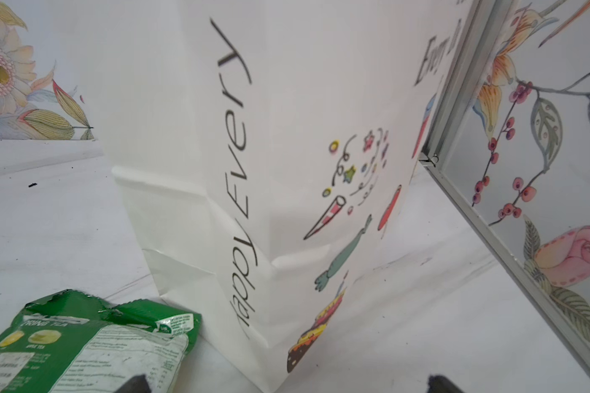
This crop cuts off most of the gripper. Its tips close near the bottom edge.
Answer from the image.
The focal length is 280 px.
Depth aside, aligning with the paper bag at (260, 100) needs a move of 0 in left and 3 in up.
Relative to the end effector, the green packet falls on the left.
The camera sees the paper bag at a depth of 3 in.
